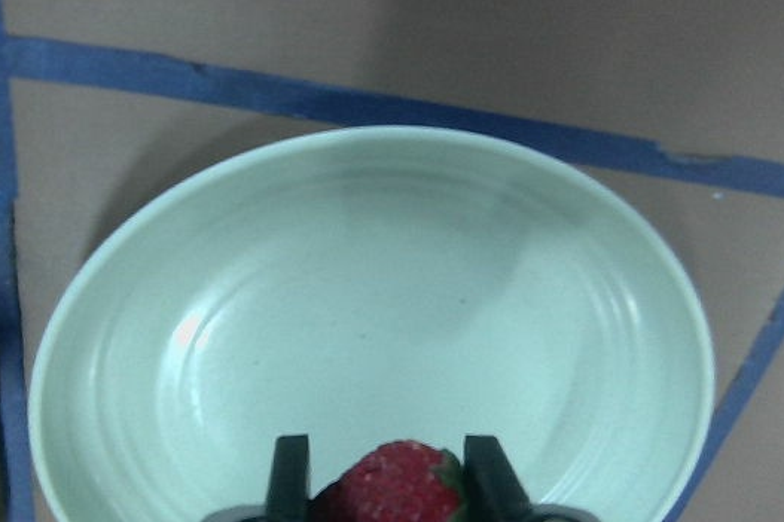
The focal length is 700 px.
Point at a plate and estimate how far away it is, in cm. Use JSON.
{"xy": [368, 286], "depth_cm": 19.6}
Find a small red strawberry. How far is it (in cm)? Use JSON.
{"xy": [392, 519], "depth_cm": 13.3}
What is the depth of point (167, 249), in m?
0.173
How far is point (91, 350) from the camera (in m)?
0.185
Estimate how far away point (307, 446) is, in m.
0.148
